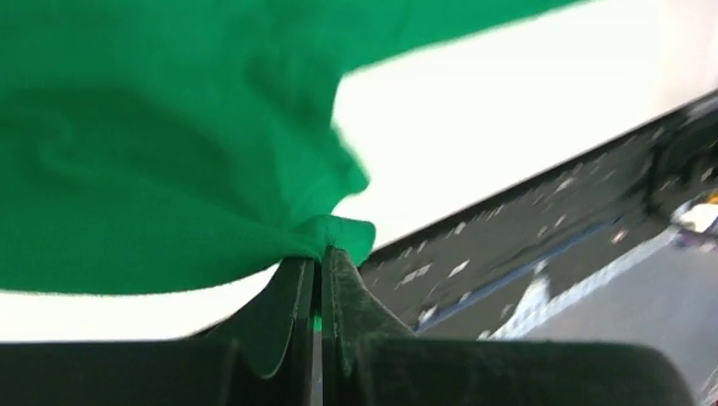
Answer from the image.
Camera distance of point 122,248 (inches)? 7.8
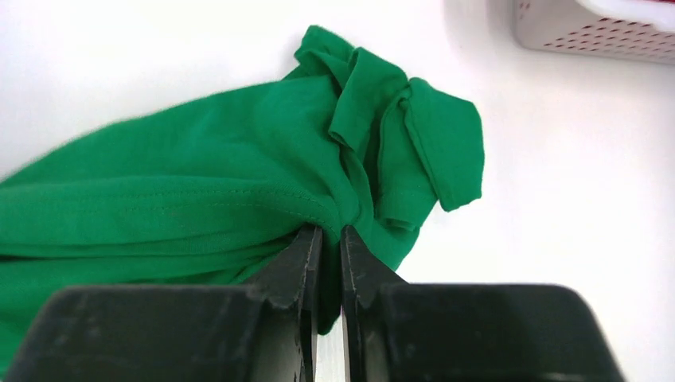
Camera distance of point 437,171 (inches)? 6.9
